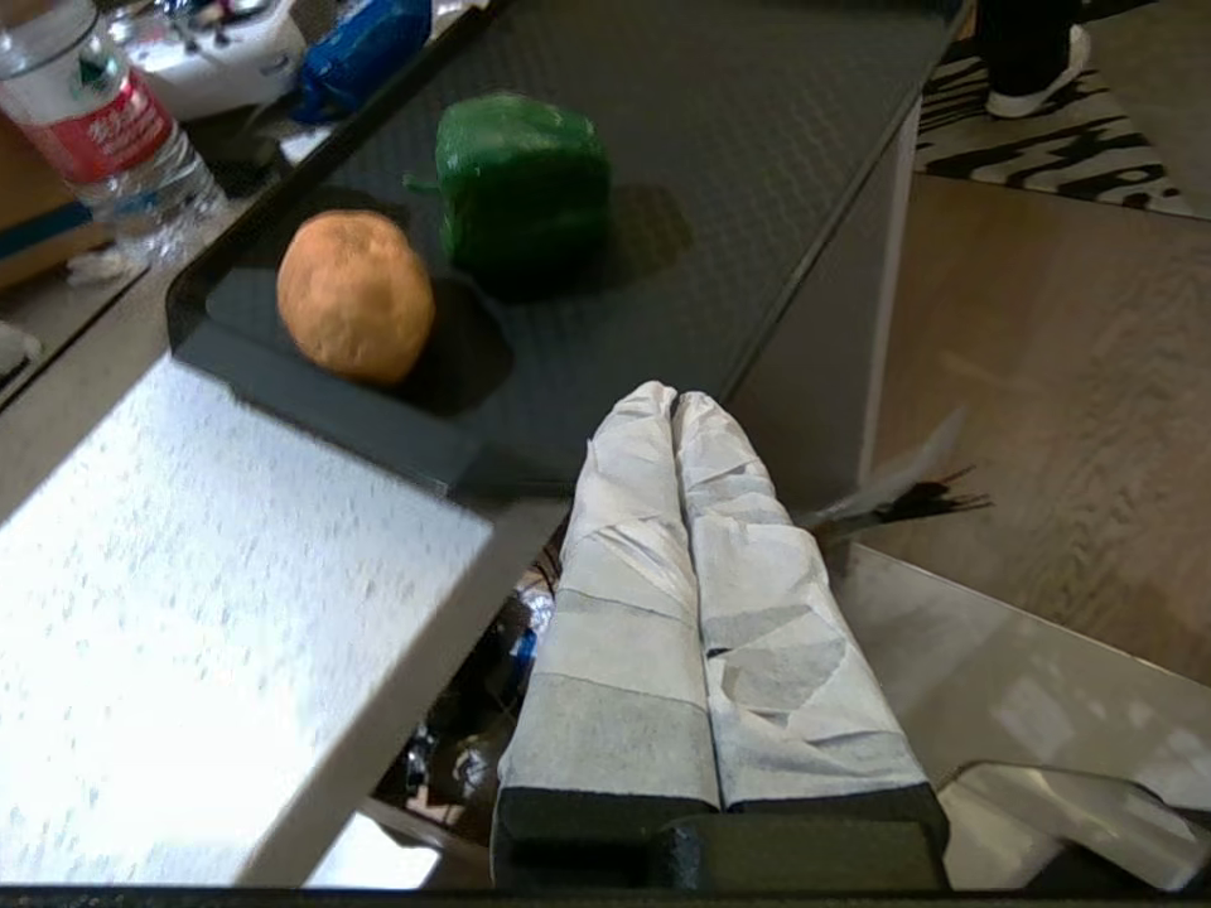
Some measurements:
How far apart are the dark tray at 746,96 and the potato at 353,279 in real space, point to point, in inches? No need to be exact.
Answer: 10 in
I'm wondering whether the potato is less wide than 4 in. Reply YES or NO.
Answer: YES
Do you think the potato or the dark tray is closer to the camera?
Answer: the potato
